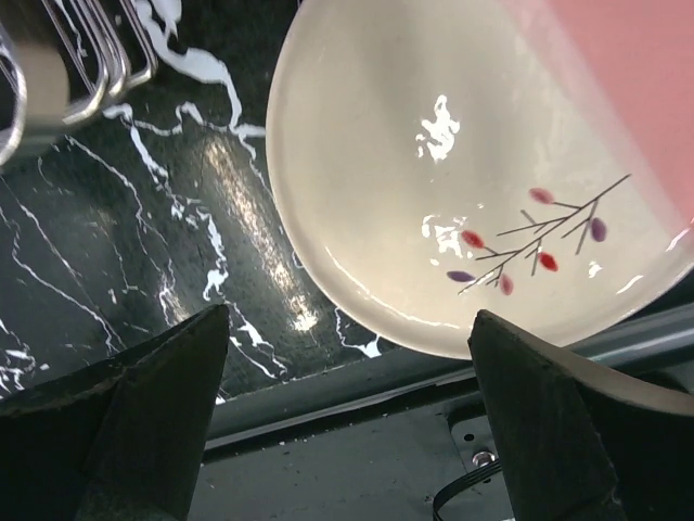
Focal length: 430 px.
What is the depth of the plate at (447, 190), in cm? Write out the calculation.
True span ≈ 14.0 cm
Edge pixels: (319, 286), (557, 85)
Apparent span = sqrt((557 - 319)^2 + (286 - 85)^2) = 312 px
Depth = focal length * true span / apparent span = 430 * 14.0 / 312 = 19.3 cm
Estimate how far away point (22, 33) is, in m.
0.184
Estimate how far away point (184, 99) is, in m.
0.192
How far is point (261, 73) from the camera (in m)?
0.186
